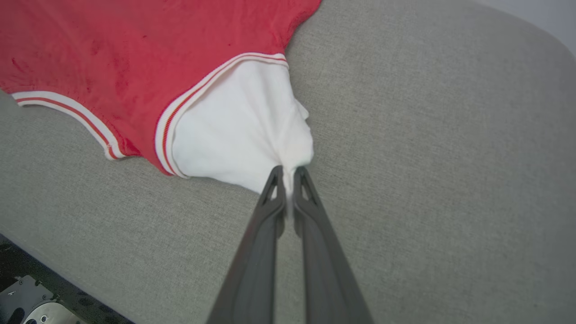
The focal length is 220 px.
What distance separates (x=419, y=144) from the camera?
0.640 feet

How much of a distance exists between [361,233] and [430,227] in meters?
0.06

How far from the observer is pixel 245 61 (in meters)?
0.17

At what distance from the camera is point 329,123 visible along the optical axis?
0.20 m

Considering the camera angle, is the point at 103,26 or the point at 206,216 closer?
the point at 206,216

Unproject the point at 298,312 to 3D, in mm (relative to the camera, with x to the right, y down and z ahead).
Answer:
(8, 113, 164)

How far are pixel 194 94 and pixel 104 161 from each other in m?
0.10

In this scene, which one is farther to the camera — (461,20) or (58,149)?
(461,20)

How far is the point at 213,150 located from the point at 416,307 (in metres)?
0.19

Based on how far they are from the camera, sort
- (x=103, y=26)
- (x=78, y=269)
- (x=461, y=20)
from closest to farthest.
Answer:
(x=78, y=269), (x=103, y=26), (x=461, y=20)

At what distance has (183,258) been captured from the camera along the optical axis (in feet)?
0.55

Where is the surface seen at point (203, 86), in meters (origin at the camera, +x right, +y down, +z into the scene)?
(-0.063, -0.055, 0.165)

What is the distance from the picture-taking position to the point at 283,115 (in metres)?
0.14

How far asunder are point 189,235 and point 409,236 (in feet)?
0.57

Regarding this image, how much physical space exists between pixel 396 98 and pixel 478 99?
3.39 inches

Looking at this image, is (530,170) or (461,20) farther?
(461,20)

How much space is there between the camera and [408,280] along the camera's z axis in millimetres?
168

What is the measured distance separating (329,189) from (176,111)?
0.13m

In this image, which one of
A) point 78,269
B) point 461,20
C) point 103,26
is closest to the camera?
point 78,269

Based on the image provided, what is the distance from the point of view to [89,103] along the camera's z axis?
0.634ft

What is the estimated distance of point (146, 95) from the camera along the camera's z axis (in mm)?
189

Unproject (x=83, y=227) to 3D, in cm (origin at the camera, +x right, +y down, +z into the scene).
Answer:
(-16.5, 5.3, 17.3)

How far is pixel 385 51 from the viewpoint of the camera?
9.03 inches
